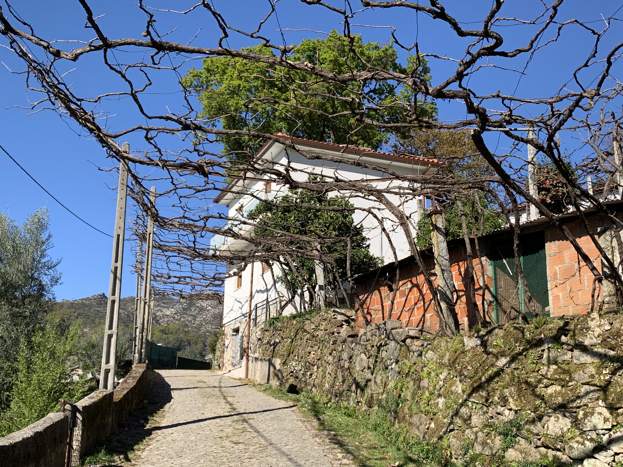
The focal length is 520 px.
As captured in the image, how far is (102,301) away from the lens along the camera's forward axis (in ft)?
184

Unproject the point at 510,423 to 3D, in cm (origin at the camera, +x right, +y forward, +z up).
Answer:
(223, 586, -213)

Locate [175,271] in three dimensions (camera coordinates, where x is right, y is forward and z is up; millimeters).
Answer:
(-5767, 22156, -1593)

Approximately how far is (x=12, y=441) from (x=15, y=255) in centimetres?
1388

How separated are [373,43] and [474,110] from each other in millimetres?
24263

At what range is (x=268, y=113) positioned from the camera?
81.0 feet

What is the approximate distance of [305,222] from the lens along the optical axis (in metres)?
14.5

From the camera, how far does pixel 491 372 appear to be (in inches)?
253

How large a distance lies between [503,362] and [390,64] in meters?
5.95

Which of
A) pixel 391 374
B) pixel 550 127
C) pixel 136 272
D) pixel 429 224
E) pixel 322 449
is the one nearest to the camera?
pixel 550 127

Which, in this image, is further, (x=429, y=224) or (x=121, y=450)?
(x=429, y=224)

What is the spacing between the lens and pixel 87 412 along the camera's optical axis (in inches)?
262

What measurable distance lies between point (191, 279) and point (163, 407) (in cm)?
1442

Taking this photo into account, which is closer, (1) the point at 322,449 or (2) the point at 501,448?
(2) the point at 501,448

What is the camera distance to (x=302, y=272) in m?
16.0

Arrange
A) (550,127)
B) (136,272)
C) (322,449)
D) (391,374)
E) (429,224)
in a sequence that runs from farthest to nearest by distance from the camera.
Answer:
(136,272)
(429,224)
(391,374)
(322,449)
(550,127)

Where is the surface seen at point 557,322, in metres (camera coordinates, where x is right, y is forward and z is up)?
(2.77, 5.89, -1.00)

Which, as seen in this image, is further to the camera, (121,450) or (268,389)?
(268,389)

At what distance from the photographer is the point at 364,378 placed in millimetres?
10078

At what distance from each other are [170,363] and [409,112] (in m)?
32.9

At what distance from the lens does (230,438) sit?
8305 mm

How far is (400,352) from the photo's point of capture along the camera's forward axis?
8.81m

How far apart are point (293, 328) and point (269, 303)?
4.60 m
